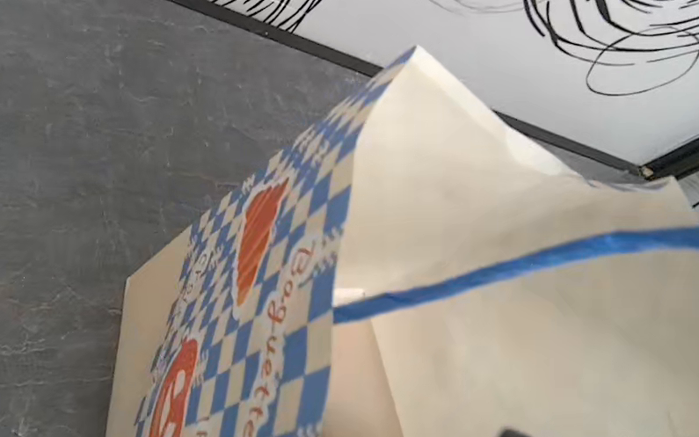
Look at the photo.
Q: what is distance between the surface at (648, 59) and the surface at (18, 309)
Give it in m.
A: 0.746 m
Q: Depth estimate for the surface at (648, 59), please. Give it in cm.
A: 78.6 cm
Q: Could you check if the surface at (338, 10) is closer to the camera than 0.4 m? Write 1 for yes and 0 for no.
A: 0
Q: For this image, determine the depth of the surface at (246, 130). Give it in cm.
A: 51.9 cm
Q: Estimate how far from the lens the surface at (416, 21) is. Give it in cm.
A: 67.2 cm
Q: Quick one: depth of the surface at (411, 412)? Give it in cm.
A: 39.8 cm
